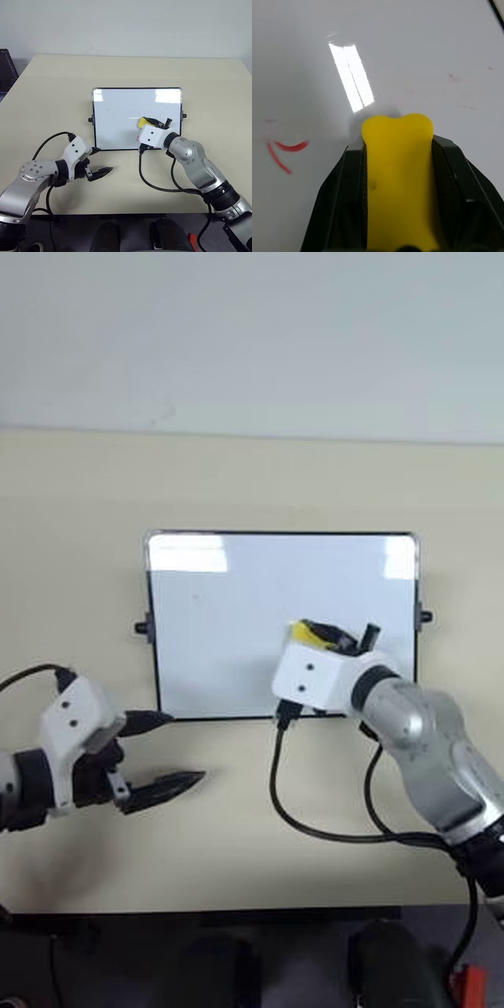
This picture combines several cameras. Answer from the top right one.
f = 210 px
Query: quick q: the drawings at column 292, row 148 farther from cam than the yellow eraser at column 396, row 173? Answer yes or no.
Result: yes
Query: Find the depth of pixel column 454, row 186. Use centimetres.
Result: 6.5cm
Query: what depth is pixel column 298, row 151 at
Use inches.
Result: 4.1in
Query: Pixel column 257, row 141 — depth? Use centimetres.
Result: 10.0cm
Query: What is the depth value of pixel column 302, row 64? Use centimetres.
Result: 11.1cm
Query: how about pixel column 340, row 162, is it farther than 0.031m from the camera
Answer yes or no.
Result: yes
